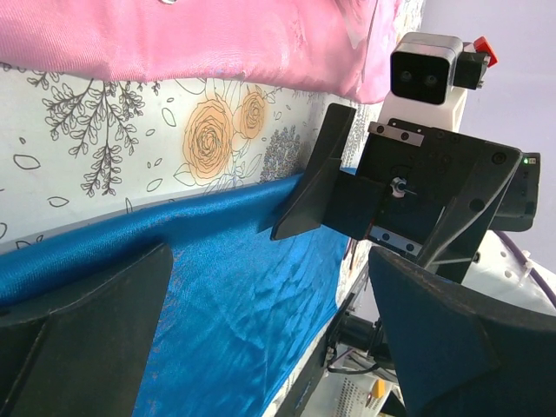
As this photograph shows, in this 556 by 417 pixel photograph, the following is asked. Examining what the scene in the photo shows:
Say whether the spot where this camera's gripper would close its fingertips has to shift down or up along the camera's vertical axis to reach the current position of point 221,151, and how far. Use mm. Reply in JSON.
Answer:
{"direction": "up", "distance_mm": 49}

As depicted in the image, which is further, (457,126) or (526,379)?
(457,126)

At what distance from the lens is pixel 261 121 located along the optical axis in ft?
0.677

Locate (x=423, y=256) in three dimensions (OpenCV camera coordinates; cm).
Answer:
(8.8, 2.6, 19.7)

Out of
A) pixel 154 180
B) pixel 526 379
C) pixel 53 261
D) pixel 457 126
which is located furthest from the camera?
pixel 457 126

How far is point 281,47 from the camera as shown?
7.27 inches

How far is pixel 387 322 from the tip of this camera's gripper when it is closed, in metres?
0.055

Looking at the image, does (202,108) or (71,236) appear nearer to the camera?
(71,236)

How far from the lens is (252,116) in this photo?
0.195 meters

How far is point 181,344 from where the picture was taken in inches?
7.26

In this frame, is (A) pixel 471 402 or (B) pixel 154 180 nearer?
(A) pixel 471 402

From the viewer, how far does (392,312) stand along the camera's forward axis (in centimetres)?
11.9

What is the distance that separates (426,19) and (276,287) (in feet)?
2.496

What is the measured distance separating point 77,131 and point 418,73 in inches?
8.82

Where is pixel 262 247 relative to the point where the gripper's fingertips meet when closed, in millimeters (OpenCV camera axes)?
(-5, 8, 100)

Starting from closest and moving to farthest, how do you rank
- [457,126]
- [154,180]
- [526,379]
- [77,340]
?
1. [526,379]
2. [77,340]
3. [154,180]
4. [457,126]

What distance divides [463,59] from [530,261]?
0.262 meters

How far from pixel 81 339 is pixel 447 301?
0.090 meters

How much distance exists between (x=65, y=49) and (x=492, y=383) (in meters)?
0.125

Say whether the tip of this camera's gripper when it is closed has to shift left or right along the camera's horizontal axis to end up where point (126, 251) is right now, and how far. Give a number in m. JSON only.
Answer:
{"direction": "left", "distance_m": 0.053}

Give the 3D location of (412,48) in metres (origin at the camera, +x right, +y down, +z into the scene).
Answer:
(0.096, -0.111, 0.230)

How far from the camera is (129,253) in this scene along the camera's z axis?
130 millimetres

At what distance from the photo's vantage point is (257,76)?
175 mm

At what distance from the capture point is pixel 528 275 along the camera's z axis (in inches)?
14.10

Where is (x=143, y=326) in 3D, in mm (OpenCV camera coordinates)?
(-45, 41, 120)

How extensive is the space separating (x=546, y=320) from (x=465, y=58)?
20.8 cm

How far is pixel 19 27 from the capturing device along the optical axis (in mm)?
79
